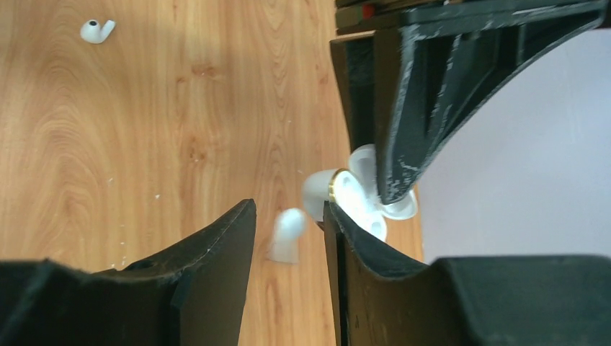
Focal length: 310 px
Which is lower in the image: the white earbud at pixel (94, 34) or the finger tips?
The finger tips.

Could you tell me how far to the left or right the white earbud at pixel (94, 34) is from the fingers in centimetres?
Left: 16.9 cm.

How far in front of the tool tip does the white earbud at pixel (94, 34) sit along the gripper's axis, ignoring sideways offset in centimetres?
17.0 cm.

